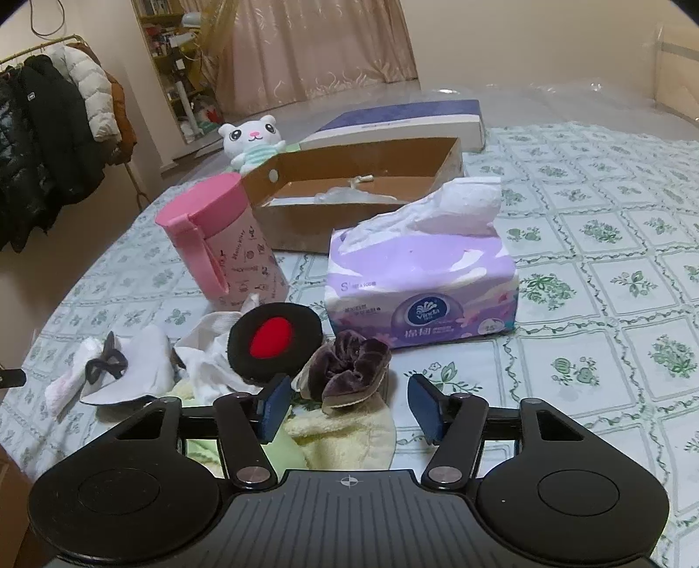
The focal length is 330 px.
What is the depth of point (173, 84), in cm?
148.3
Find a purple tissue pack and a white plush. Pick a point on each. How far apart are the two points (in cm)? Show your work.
Purple tissue pack: at (406, 290), depth: about 21.1 cm
White plush: at (251, 143), depth: about 57.9 cm
Difference across the image: about 38.9 cm
Depth difference = 57.9 - 21.1 = 36.8 cm
Total distance = sqrt(difference across the image^2 + depth difference^2) = sqrt(38.9^2 + 36.8^2) = 53.5 cm
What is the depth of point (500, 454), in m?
0.16
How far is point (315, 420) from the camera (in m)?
0.20
